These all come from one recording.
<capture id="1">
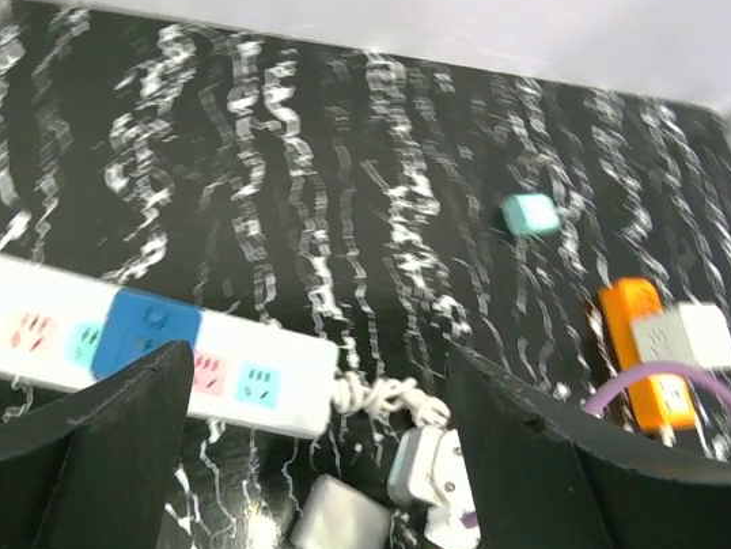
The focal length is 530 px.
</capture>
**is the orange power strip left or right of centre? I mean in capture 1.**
right

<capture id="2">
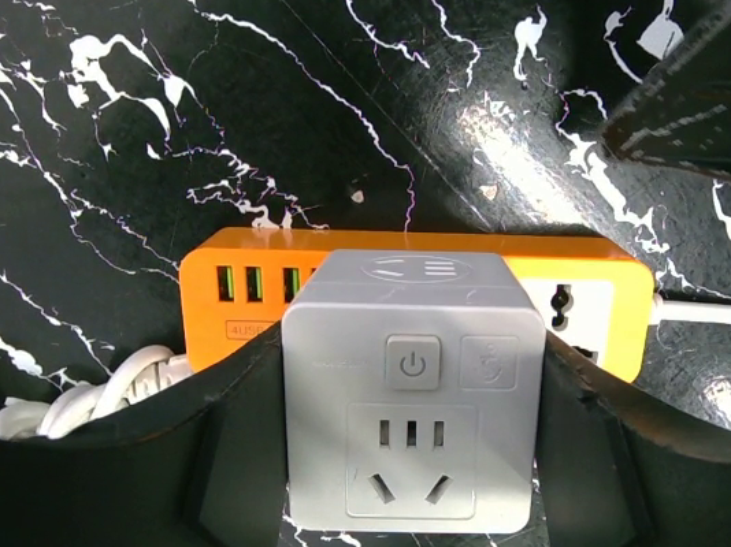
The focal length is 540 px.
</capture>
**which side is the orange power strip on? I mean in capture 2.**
left

